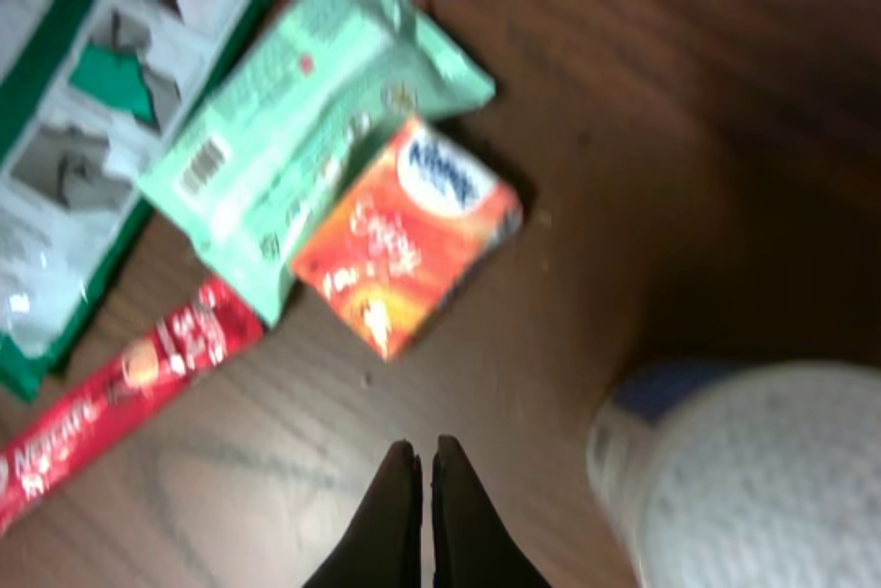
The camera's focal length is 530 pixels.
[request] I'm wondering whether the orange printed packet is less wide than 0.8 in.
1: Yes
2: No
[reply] 2
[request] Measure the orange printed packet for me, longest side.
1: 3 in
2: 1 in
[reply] 1
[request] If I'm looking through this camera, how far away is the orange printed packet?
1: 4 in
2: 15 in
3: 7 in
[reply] 3
